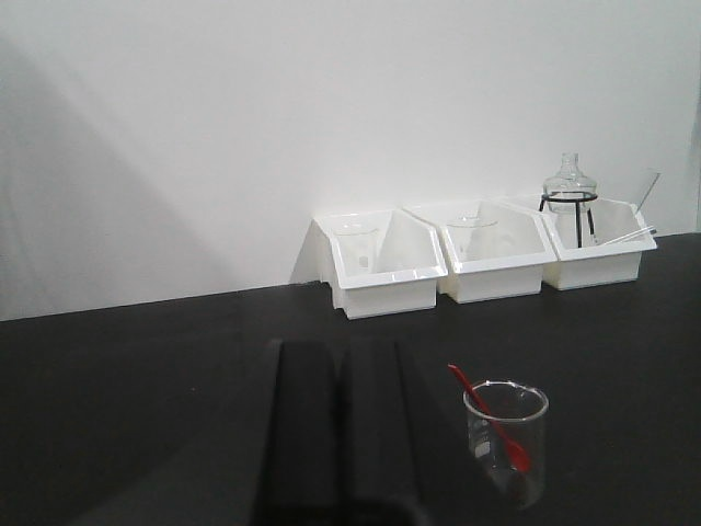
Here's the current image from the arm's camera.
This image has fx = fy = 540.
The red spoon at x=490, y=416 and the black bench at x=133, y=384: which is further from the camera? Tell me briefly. the black bench
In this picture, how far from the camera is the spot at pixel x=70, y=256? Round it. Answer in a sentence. The camera is 86 centimetres from the spot at pixel x=70, y=256.
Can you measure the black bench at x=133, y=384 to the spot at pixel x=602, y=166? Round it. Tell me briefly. Straight line: 88 centimetres.
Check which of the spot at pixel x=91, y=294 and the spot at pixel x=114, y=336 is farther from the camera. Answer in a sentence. The spot at pixel x=91, y=294 is the more distant one.
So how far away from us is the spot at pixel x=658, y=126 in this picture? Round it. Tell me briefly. About 101 centimetres from the camera.
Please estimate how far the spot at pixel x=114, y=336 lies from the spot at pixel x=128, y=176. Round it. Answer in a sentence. I'd say 25 centimetres.
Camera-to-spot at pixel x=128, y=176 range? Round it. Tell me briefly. Roughly 85 centimetres from the viewpoint.
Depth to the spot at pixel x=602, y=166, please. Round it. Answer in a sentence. Its depth is about 101 centimetres.
